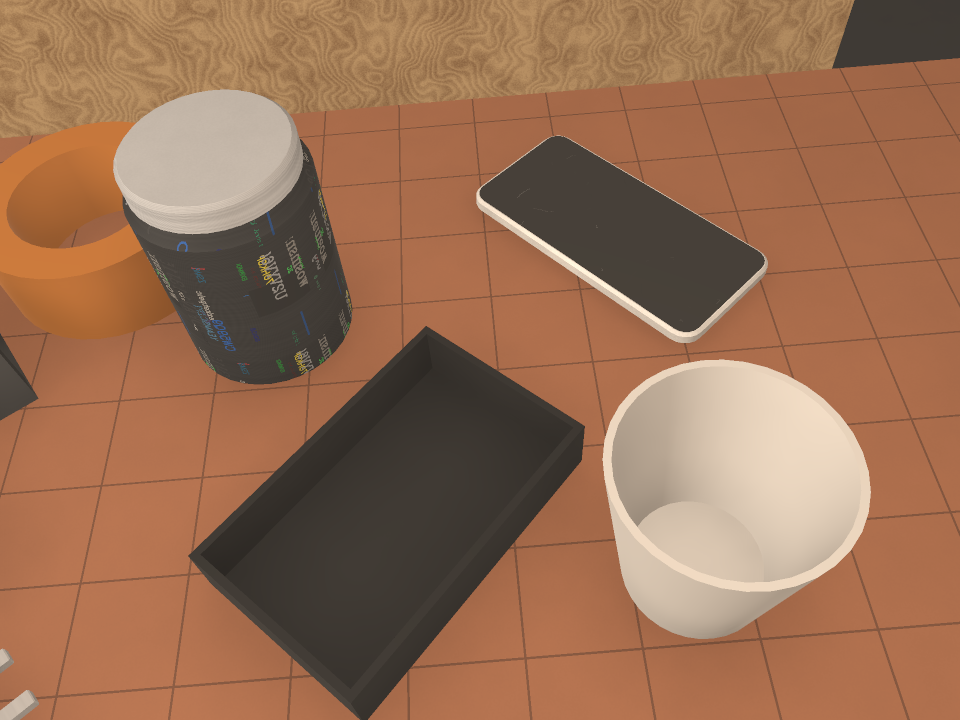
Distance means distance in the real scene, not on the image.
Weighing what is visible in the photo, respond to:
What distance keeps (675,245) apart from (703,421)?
0.486 ft

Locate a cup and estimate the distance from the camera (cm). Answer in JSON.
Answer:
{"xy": [729, 493], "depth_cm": 36.2}

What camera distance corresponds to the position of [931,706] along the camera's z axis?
32.5 cm

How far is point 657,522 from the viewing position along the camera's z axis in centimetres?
37.0

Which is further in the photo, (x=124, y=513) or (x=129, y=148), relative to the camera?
(x=124, y=513)

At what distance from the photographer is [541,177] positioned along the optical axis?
492 mm

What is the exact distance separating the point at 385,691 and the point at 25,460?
0.211 m

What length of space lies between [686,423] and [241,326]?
0.646ft

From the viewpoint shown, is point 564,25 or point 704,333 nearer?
point 704,333

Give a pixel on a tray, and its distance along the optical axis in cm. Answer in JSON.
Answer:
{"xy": [391, 516], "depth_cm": 37.9}

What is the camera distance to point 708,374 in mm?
317

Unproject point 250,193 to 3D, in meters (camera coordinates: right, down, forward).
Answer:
(-0.089, -0.065, 0.334)

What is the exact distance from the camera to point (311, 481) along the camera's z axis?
38.5 centimetres

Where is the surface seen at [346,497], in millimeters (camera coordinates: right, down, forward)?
(-60, 62, 385)

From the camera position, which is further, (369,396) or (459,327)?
(459,327)

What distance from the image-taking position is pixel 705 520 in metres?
0.369

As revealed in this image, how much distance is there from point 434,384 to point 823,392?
7.32 inches

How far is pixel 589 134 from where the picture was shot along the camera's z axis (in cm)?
52.3

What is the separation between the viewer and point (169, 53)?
2.951 feet
